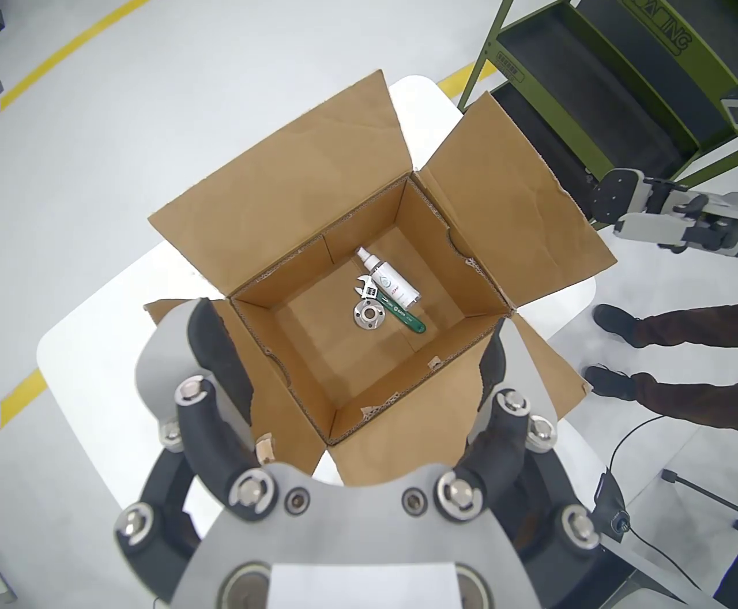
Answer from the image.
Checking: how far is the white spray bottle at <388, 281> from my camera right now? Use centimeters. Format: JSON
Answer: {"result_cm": 49.1}
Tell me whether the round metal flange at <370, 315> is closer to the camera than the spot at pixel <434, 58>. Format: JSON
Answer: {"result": true}
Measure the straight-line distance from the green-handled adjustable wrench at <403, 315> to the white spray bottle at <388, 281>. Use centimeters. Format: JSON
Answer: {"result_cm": 6.9}
